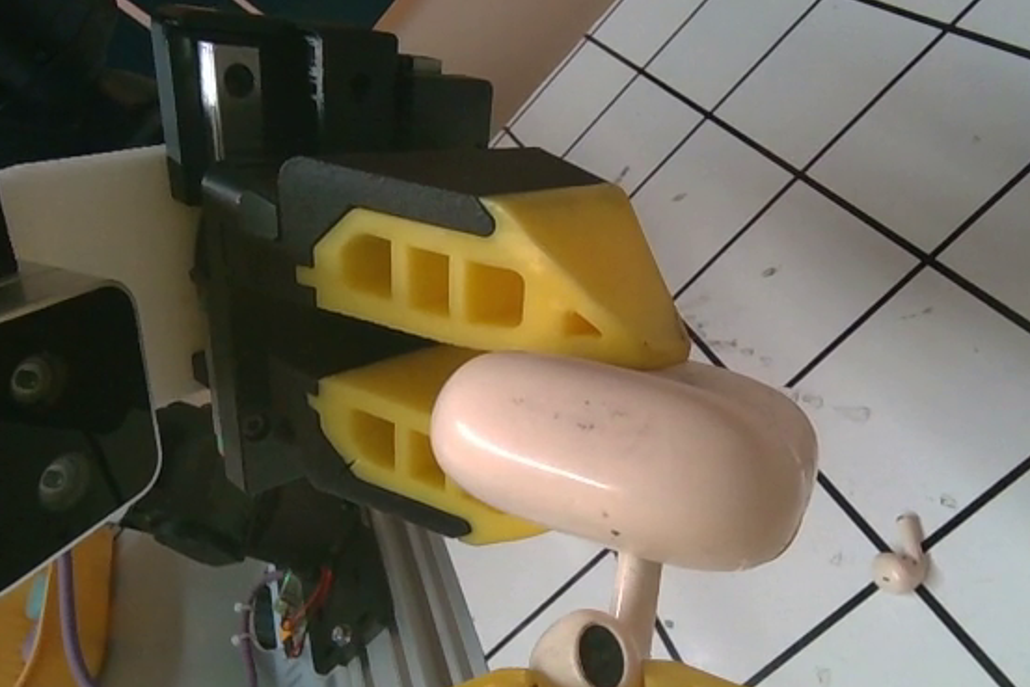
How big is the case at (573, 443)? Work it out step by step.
Physical size ≈ 5.0 cm
Edge pixels: (433, 418), (814, 487)
Apparent size = sqrt((814 - 433)^2 + (487 - 418)^2) = 387 px
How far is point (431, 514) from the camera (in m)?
0.144
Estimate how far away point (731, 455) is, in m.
0.083
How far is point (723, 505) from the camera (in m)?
0.082
